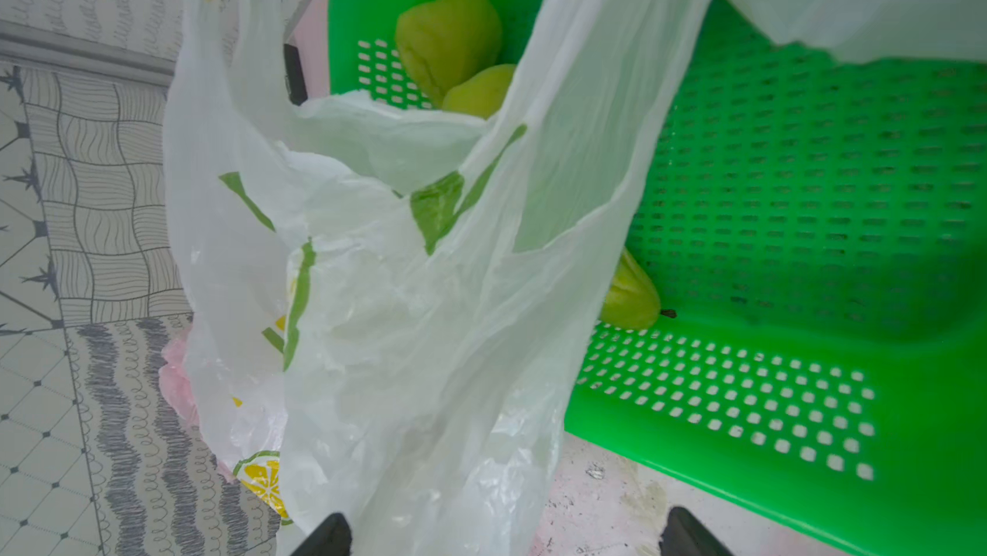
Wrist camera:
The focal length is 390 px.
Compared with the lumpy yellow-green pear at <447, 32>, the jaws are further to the right in the image.
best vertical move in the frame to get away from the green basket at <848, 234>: down
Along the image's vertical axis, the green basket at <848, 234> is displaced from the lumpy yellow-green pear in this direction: down.
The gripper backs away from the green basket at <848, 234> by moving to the left.
